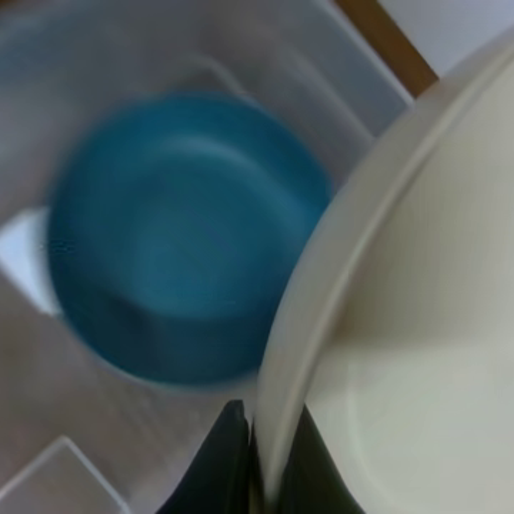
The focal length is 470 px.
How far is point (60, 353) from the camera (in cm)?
33.8
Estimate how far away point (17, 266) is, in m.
0.340
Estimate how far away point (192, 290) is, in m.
0.346
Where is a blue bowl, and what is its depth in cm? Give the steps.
Pixel: (192, 193)
Edge pixels: (118, 367), (232, 99)
Size in pixels = sqrt((232 - 118)^2 + (367 - 99)^2) = 291 px
Physical size ≈ 20.1 cm
Depth = focal length * physical size / size in pixels = 470 * 20.1 / 291 = 32.5 cm
